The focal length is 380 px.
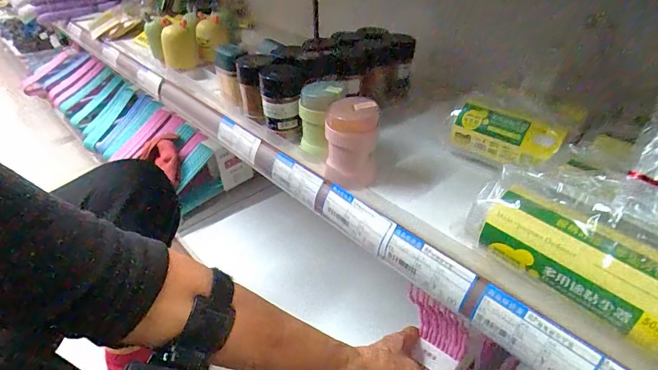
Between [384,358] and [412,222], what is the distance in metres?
0.157

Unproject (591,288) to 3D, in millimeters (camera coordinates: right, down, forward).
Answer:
(169, 67, 246)

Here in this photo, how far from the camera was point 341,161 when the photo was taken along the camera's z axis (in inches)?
15.53

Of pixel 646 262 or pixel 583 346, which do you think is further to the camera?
pixel 583 346

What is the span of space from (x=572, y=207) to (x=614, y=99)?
13.3 centimetres

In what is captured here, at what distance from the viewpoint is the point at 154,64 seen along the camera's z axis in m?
0.681

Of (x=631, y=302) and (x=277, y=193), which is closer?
(x=631, y=302)

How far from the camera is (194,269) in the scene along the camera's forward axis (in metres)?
0.316

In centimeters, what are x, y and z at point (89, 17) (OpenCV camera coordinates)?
(-59.5, -41.5, 95.1)

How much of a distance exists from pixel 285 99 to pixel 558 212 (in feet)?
0.995

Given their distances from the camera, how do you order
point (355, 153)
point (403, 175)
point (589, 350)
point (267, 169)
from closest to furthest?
point (589, 350) → point (355, 153) → point (403, 175) → point (267, 169)

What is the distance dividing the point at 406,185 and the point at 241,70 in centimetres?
25.5

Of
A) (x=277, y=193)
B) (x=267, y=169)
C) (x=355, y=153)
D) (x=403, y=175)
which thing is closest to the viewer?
(x=355, y=153)

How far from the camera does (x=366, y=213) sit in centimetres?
37.4

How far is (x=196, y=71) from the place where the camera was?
63.8 cm

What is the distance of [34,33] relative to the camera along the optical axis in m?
1.729

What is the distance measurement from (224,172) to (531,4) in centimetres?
70.5

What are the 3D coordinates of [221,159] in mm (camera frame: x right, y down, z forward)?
(-237, -56, 844)

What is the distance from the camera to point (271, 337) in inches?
13.48

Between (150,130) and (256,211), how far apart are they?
1.436ft

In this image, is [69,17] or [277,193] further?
[69,17]

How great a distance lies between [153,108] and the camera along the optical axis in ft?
3.363

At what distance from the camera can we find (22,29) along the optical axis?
174.8cm
